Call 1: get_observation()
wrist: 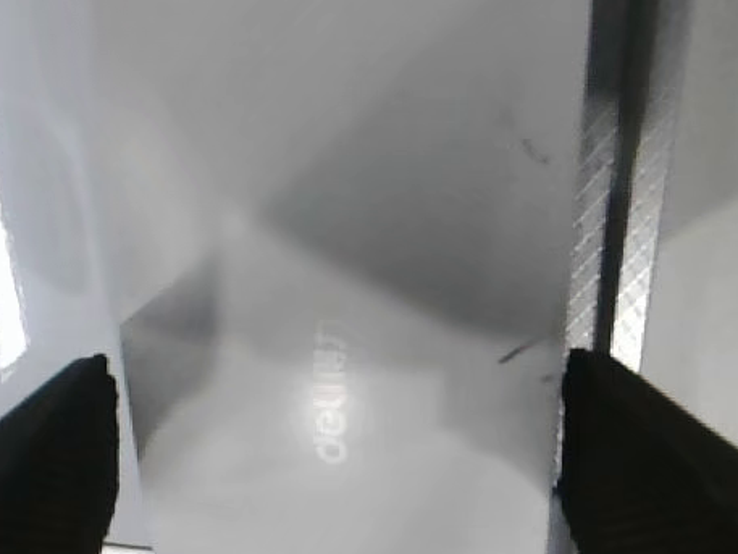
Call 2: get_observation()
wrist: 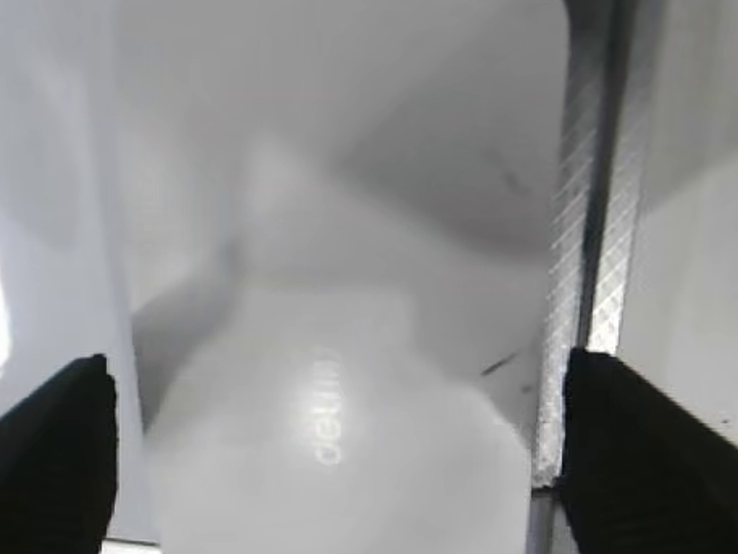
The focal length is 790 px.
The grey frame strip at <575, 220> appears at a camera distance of 14 centimeters.
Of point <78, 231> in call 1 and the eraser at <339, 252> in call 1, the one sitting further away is point <78, 231> in call 1.
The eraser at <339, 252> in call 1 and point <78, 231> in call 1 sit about 6 centimeters from each other.
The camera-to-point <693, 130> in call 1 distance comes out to 13 centimeters.
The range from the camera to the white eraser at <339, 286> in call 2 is 11 centimeters.
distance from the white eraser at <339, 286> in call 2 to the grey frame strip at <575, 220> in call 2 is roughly 5 centimeters
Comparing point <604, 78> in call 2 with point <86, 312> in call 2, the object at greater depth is point <86, 312> in call 2.
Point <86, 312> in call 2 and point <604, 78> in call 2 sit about 11 centimeters from each other.
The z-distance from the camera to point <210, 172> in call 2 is 11 centimeters.
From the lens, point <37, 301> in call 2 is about 16 centimeters away.
